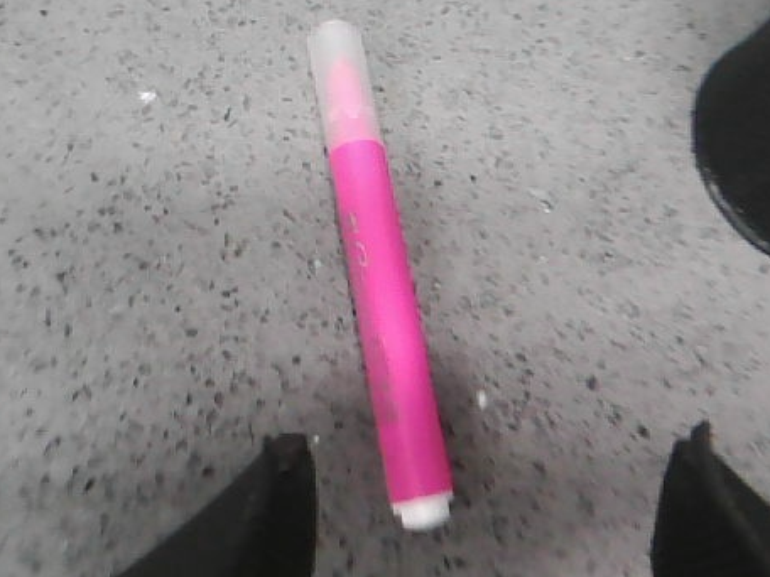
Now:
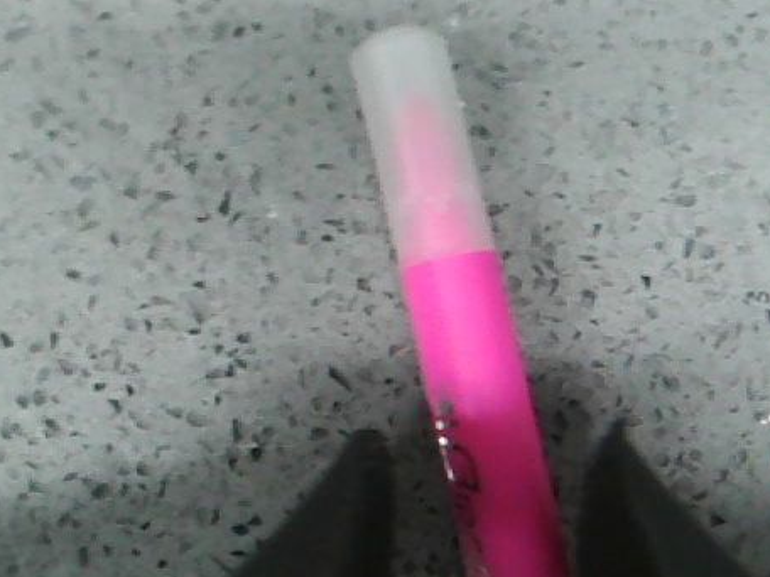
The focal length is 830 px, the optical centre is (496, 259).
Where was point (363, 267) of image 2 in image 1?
[306, 156]
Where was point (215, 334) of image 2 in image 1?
[217, 185]
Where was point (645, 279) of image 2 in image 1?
[472, 177]
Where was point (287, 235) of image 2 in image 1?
[263, 135]
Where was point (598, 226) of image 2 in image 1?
[445, 146]
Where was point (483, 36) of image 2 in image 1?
[383, 38]
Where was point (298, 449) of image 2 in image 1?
[263, 252]
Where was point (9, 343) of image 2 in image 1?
[97, 178]
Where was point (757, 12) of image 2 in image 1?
[543, 40]
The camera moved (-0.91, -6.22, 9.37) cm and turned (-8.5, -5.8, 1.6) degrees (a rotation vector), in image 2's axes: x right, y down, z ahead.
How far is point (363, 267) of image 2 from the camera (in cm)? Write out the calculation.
In image 1: (306, 156)
Lens distortion: small
Corrected for the turn = (306, 156) rotated by (8.5, 5.8, -1.6) degrees = (384, 35)
Disparity in y = 35 - 267 = -232 px
Pixels from centre = 35 - 259 = -224 px
Depth = (focal length * move down - pixels from centre * move ahead) / disparity = (830 * (-6.22) - (-224) * 9.37) / (-232) = (-5162.6 - (-2098.88)) / (-232) = -3063.72 / (-232) = 13.2 cm
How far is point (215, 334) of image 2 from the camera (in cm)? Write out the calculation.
In image 1: (217, 185)
Lens distortion: small
Corrected for the turn = (217, 185) rotated by (8.5, 5.8, -1.6) degrees = (299, 69)
Disparity in y = 69 - 334 = -265 px
Pixels from centre = 69 - 259 = -190 px
Depth = (focal length * move down - pixels from centre * move ahead) / disparity = (830 * (-6.22) - (-190) * 9.37) / (-265) = (-5162.6 - (-1780.3)) / (-265) = -3382.3 / (-265) = 12.8 cm
